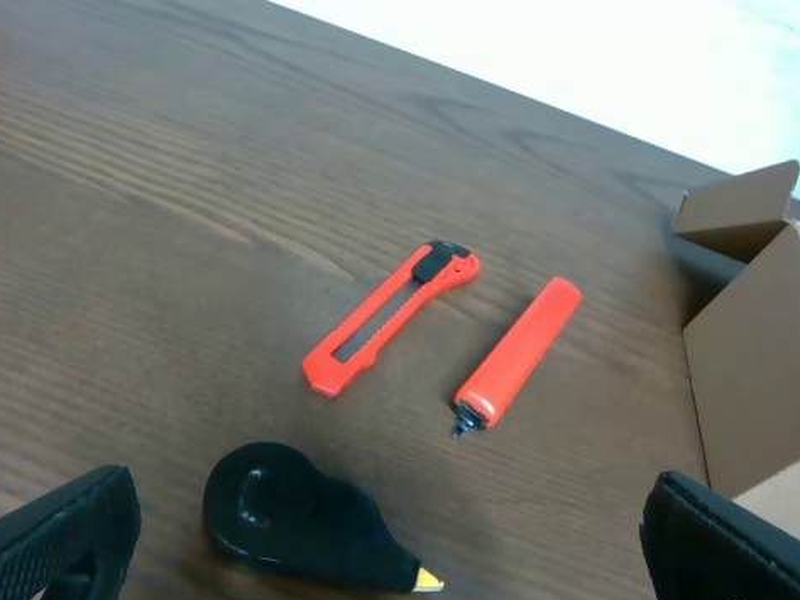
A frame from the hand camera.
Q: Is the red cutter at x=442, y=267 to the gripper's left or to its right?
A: Right
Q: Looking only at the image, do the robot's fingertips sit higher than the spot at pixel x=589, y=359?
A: No
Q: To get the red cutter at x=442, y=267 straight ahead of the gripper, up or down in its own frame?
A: Down
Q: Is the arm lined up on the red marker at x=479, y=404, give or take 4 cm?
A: No
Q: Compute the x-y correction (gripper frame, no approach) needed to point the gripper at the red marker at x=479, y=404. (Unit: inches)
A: 1.7 in right and 3.1 in down
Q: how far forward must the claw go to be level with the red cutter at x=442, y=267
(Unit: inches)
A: 9.1 in
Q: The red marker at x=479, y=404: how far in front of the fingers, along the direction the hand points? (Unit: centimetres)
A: 13.6 cm
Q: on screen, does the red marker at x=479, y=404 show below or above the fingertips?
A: Above
